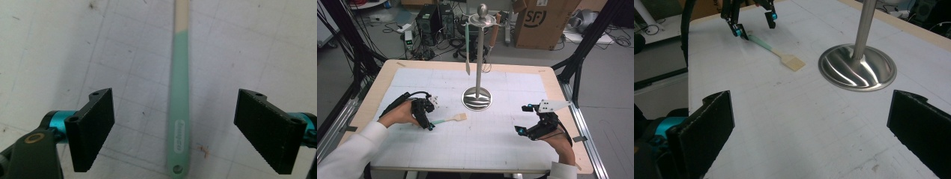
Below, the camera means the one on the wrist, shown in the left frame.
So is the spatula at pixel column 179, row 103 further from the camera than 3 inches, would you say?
Yes
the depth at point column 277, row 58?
Around 12.1 centimeters
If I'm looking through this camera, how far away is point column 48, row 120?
Around 6.8 centimeters
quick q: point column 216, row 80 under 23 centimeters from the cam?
Yes
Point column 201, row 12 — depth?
Around 12.0 centimeters
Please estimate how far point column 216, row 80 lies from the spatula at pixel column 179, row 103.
Around 3.3 centimeters
